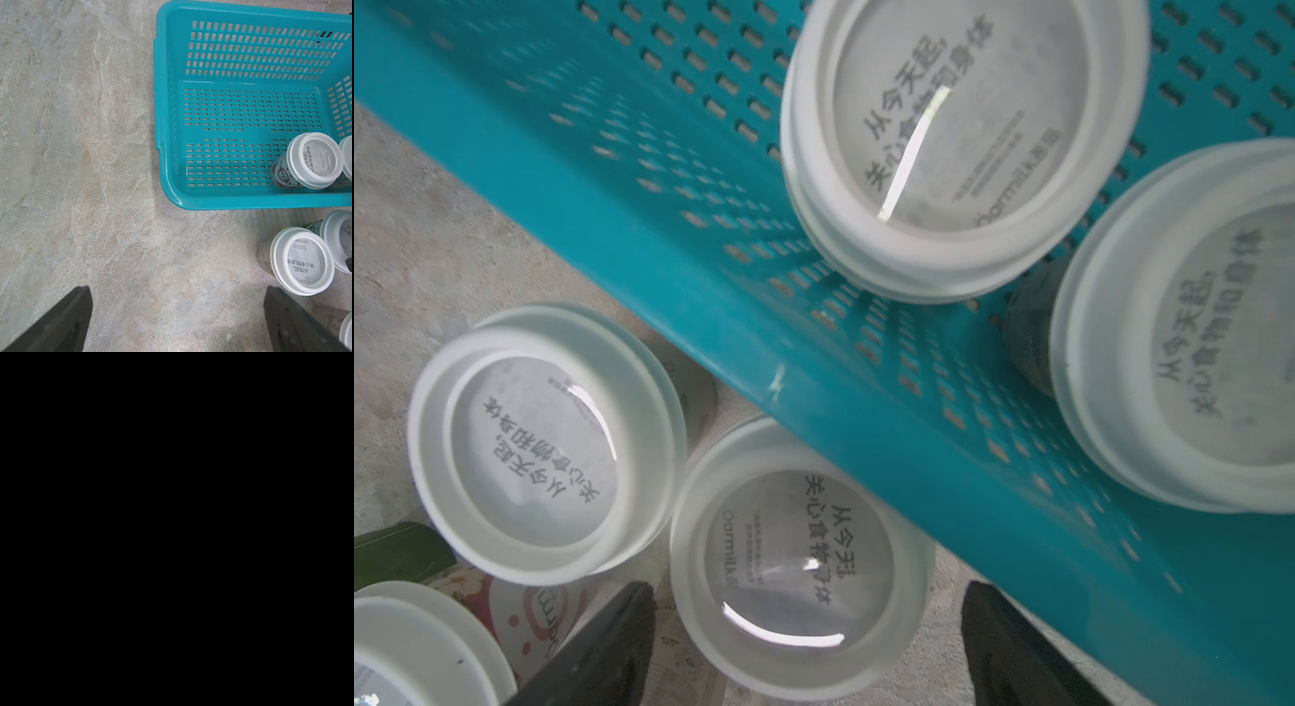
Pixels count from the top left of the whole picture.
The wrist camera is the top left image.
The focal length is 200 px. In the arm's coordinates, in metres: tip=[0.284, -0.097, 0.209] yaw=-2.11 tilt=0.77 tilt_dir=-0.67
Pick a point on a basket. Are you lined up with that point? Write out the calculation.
Basket: at (211, 11)
Going straight down, the gripper lands at: (161, 260)
Gap right in the picture ≈ 0.054 m
Gap up in the picture ≈ 0.294 m
Picture right, in the arm's axes = (cos(yaw), sin(yaw)) = (cos(-2.11), sin(-2.11)) = (-0.513, -0.858)
Picture up, in the arm's axes = (-sin(yaw), cos(yaw)) = (0.858, -0.513)
Move = gap right · picture right + gap up · picture up = 0.054 · (-0.513, -0.858) + 0.294 · (0.858, -0.513) = (0.225, -0.197) m
New position = tip + move = (0.284, -0.097) + (0.225, -0.197) = (0.509, -0.294) m
Length of the move = √(0.225² + (-0.197)²) = 0.299 m
Lined up (within 0.02 m)? 0.299 ≥ 0.02, so no
